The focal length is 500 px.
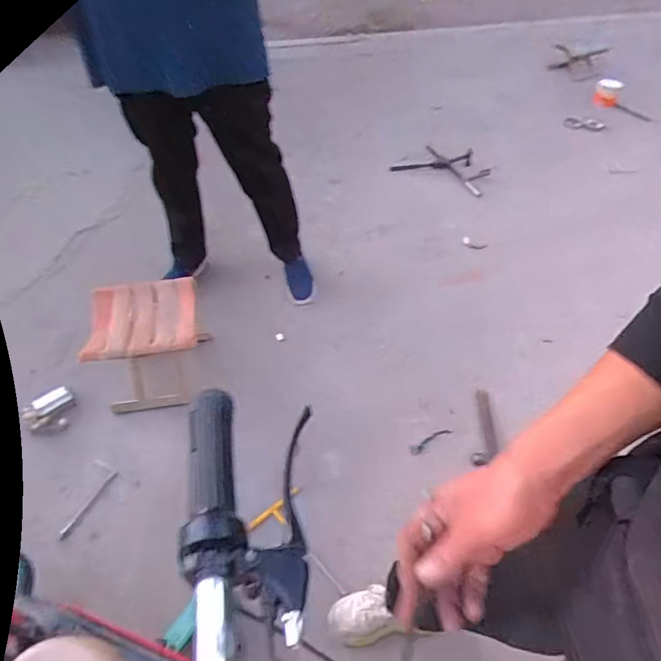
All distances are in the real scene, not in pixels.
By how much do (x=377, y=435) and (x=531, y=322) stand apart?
0.737m

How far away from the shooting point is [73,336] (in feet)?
5.070

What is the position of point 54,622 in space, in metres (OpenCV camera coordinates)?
(-0.455, 0.480, 0.824)

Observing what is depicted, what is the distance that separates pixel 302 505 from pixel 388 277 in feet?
2.717

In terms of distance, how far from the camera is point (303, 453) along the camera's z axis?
1340 millimetres

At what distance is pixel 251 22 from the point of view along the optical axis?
0.871 meters

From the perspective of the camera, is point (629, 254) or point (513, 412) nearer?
point (513, 412)

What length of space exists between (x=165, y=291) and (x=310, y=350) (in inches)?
20.44

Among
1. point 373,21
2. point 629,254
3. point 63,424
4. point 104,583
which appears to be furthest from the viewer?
point 373,21

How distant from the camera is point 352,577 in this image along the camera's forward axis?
1.208 m

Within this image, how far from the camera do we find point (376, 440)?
54.03 inches

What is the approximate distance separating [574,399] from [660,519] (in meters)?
0.101

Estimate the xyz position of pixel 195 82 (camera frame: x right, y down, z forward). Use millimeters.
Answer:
(-283, -521, 1048)

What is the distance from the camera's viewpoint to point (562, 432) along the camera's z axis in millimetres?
391

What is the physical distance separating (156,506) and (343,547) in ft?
1.603

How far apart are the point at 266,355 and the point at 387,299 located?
0.458 m

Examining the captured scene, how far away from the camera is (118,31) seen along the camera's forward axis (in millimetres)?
884

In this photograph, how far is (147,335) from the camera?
1269mm

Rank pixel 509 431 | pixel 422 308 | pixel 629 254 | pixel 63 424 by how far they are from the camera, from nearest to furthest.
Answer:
pixel 63 424
pixel 509 431
pixel 422 308
pixel 629 254

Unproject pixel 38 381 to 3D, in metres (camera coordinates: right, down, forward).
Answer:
(-0.859, 0.151, 1.472)

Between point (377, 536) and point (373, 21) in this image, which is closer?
point (377, 536)

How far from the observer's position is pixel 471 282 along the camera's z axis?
1778mm

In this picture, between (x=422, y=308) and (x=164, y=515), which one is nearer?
(x=164, y=515)
